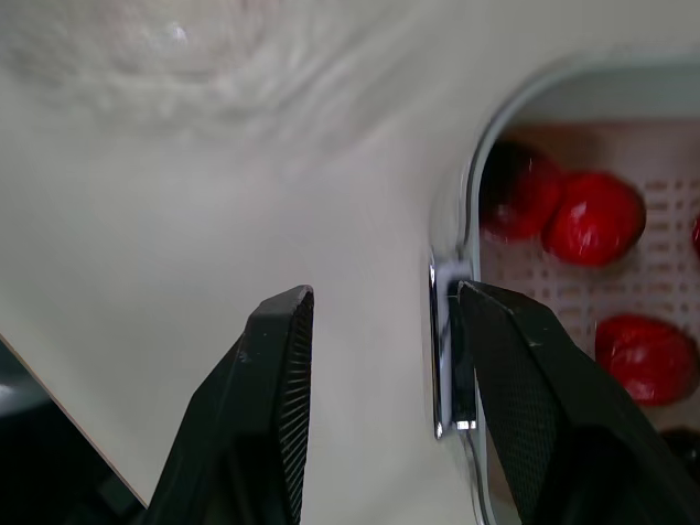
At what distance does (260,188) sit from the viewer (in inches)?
7.27

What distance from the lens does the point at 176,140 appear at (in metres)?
0.185

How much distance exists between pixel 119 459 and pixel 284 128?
16.1 centimetres

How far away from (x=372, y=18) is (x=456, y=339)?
0.477 ft

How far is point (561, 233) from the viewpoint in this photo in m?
0.134

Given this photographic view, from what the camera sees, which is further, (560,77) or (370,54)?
(370,54)

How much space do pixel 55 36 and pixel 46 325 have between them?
0.125 m

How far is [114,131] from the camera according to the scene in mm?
185

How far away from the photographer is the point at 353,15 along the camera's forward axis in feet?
0.598

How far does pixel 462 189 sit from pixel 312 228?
0.299 ft

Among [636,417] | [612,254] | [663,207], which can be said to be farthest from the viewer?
[663,207]

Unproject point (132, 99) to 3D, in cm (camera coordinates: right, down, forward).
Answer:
(-9.4, -7.0, 18.5)

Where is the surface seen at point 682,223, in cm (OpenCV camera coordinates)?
(12.8, -1.5, 16.4)

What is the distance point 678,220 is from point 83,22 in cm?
25.8

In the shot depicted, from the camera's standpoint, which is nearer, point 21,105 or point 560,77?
point 560,77

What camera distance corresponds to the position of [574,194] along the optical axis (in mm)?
131

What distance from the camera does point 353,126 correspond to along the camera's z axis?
18.4 cm

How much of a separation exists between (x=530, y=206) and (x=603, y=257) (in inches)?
1.14

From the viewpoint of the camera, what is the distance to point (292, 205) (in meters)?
0.184

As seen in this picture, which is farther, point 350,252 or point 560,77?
point 350,252

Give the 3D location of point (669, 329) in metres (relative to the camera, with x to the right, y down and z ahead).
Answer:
(0.111, 0.023, 0.148)

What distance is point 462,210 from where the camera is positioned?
0.105 m

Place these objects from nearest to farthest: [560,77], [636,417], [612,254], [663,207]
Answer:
[636,417]
[560,77]
[612,254]
[663,207]
